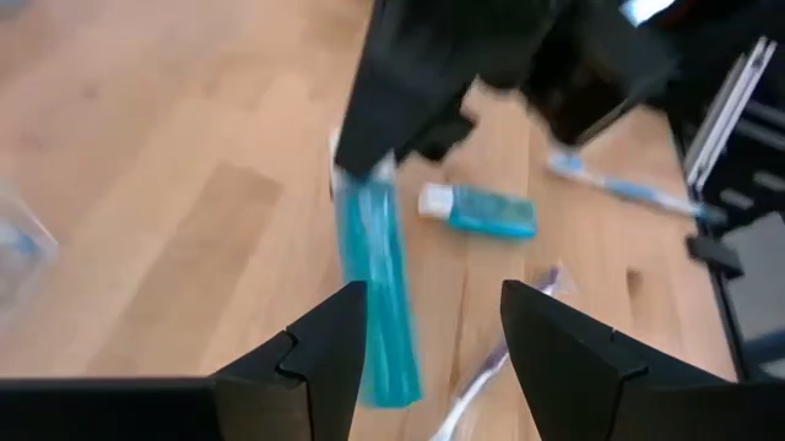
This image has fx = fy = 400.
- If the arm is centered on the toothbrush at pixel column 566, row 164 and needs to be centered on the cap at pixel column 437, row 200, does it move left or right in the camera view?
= left
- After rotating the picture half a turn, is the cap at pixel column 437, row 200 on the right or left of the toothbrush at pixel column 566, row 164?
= right
